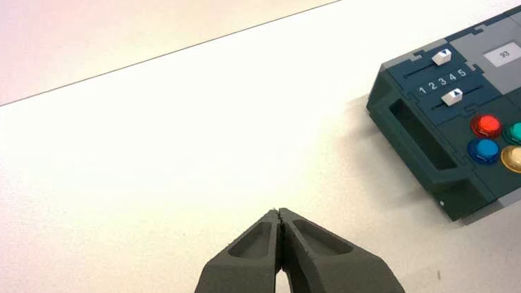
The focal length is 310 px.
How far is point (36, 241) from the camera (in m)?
0.429
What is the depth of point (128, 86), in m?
0.535
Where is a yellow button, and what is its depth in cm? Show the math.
Position in the image: (517, 156)
Opposite edges: (517, 146), (517, 172)
Apparent size = 172 - 146 = 26 px
Actual size ~ 2.9 cm
Distance = focal length * actual size / apparent size = 310 * 2.9 / 26 = 34.6 cm
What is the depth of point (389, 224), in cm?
40.1
